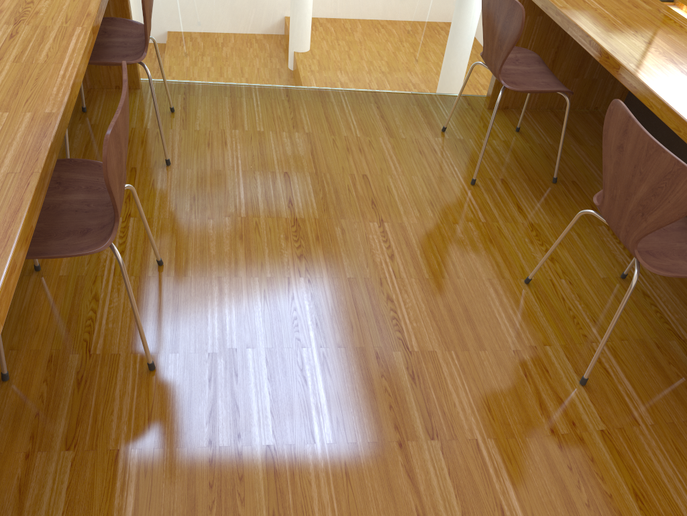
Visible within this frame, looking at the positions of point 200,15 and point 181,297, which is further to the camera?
point 200,15

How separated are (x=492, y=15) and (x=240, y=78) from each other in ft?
3.97

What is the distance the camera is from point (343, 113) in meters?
2.72

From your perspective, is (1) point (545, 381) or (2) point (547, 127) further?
(2) point (547, 127)

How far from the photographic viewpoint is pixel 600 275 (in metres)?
2.06

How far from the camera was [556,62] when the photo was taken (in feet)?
9.14

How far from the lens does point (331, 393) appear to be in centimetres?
160

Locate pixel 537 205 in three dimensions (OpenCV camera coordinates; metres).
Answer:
(0.76, -0.21, 2.34)

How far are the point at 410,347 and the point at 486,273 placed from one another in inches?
17.6

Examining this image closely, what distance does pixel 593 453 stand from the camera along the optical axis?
1535mm

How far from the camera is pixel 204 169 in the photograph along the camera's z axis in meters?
2.30

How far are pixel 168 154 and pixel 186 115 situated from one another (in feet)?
1.02

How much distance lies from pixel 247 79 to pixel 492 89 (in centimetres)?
116

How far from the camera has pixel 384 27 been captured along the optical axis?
2703mm

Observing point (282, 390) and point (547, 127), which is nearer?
point (282, 390)

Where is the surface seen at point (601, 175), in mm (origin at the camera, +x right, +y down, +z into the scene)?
(1104, -352, 2546)

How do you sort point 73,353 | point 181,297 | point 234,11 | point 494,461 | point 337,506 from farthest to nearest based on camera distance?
point 234,11
point 181,297
point 73,353
point 494,461
point 337,506

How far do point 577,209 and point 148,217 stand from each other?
1623 mm

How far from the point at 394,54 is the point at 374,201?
926 millimetres

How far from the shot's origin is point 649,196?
1.41 metres

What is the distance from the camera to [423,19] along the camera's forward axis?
2693 mm

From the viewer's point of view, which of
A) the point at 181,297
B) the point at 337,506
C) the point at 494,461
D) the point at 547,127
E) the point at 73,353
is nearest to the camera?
the point at 337,506

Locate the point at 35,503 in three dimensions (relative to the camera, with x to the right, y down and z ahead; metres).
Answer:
(-0.68, 0.54, 1.31)
